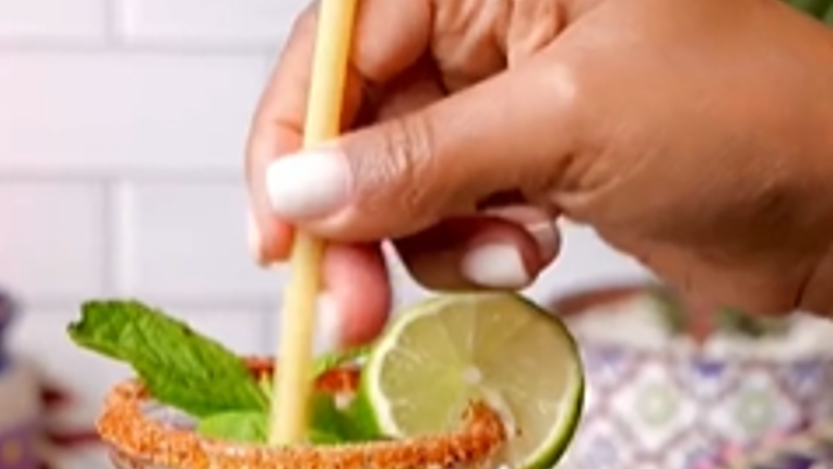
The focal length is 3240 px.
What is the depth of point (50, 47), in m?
0.864
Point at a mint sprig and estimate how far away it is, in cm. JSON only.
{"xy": [236, 404], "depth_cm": 55.1}
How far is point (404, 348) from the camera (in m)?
0.542
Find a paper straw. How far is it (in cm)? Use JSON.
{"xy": [316, 134], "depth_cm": 54.5}
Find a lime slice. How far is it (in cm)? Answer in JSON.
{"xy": [477, 372], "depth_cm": 55.2}
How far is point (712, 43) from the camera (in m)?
0.582
